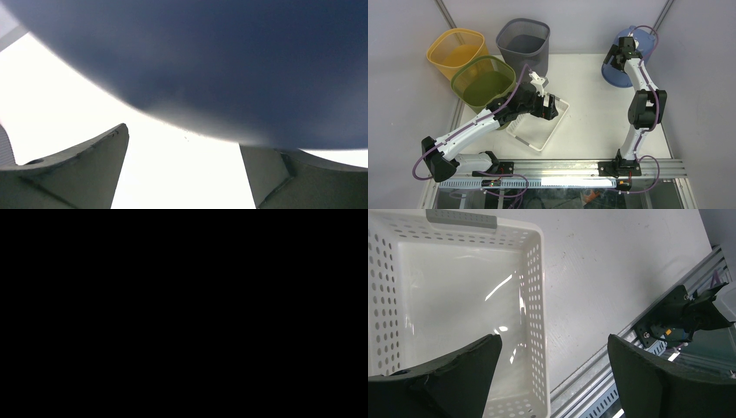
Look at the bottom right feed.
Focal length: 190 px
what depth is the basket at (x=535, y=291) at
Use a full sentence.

Seen from the camera, the basket at (x=535, y=291) lies at a depth of 0.297 m.

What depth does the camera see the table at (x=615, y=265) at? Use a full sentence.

The camera is separated from the table at (x=615, y=265) by 0.419 m.

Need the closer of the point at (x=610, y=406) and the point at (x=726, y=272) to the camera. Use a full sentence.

Of the point at (x=610, y=406) and the point at (x=726, y=272), nearest the camera position is the point at (x=610, y=406).

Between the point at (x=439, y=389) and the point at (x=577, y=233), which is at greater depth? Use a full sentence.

Of the point at (x=439, y=389) and the point at (x=577, y=233), the camera is farther from the point at (x=577, y=233).

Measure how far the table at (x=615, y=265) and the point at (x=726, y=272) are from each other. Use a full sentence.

Measured point to point, the table at (x=615, y=265) and the point at (x=726, y=272) are 0.434 m apart.

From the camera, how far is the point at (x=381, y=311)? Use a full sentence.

The depth of the point at (x=381, y=311) is 0.225 m.

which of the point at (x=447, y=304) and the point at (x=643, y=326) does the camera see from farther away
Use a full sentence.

Between the point at (x=643, y=326) and the point at (x=447, y=304), the one that lies farther from the camera is the point at (x=643, y=326).

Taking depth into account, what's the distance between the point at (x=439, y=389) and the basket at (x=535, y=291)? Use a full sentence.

The direct distance between the point at (x=439, y=389) and the basket at (x=535, y=291) works out to 0.234 m.

